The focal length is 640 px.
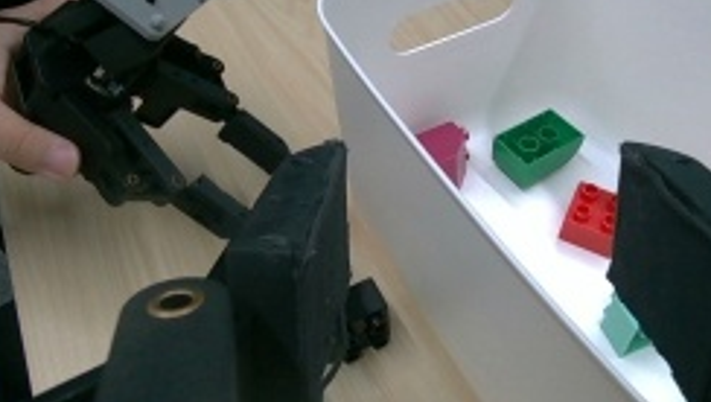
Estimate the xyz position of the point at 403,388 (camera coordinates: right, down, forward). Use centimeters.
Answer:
(2.5, 9.2, 31.9)

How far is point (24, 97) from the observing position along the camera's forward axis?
1.000 feet

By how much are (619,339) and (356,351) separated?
13.1 cm

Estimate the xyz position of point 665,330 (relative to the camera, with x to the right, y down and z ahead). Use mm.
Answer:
(42, 18, 83)

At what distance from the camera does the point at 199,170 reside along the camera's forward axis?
0.42m

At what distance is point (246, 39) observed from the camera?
506mm

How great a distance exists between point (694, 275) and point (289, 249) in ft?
0.16

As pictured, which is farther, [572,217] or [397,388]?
[572,217]

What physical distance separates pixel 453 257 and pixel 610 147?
0.663 ft

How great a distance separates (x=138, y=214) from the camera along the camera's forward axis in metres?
0.40

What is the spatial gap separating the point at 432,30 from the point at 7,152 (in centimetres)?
31.6

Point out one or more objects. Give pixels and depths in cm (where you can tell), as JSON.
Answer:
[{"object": "green brick", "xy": [540, 147], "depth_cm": 38.0}, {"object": "magenta brick", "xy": [444, 152]}, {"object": "teal brick", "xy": [622, 327]}, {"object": "red brick", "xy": [592, 219], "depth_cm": 34.5}]

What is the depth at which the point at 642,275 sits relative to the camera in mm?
88

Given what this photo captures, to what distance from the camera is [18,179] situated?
0.43 m

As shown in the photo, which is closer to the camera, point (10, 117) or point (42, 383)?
point (10, 117)

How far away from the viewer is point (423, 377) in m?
0.32

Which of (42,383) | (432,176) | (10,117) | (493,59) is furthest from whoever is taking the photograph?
(493,59)

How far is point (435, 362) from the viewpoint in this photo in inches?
12.82
